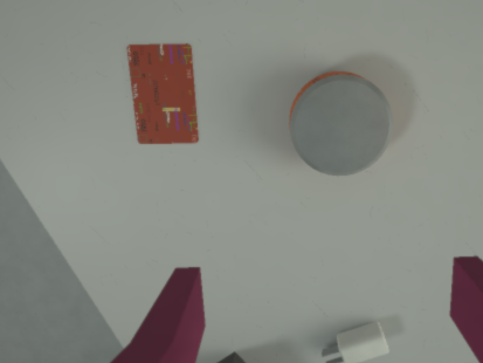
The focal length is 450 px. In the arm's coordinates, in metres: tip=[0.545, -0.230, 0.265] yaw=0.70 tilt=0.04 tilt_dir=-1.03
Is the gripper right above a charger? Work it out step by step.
Charger: at (358, 344)
Spot straight below the gripper: (297, 111)
Gap right in the image ≈ 0.054 m
Gap up in the image ≈ -0.232 m
Image right, in the arm's axes = (cos(yaw), sin(yaw)) = (cos(0.70), sin(0.70)) = (0.765, 0.644)
Image up, in the arm's axes = (-sin(yaw), cos(yaw)) = (-0.644, 0.765)
Move = gap right × image right + gap up × image up = 0.054 × (0.765, 0.644) + (-0.232) × (-0.644, 0.765) = (0.191, -0.143) m
New position = tip + move = (0.545, -0.230) + (0.191, -0.143) = (0.736, -0.373) m
Distance to move = √(0.191² + (-0.143)²) = 0.239 m
Lined up (within 0.02 m)? 0.239 ≥ 0.02, so no
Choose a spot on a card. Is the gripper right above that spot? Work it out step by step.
Card: at (163, 93)
Spot straight below the gripper: (297, 111)
Gap right in the image ≈ -0.115 m
Gap up in the image ≈ 0.014 m
Image right, in the arm's axes = (cos(yaw), sin(yaw)) = (cos(0.70), sin(0.70)) = (0.765, 0.644)
Image up, in the arm's axes = (-sin(yaw), cos(yaw)) = (-0.644, 0.765)
Move = gap right × image right + gap up × image up = -0.115 × (0.765, 0.644) + 0.014 × (-0.644, 0.765) = (-0.097, -0.063) m
New position = tip + move = (0.545, -0.230) + (-0.097, -0.063) = (0.448, -0.293) m
Distance to move = √((-0.097)² + (-0.063)²) = 0.116 m
Lined up (within 0.02 m)? 0.116 ≥ 0.02, so no
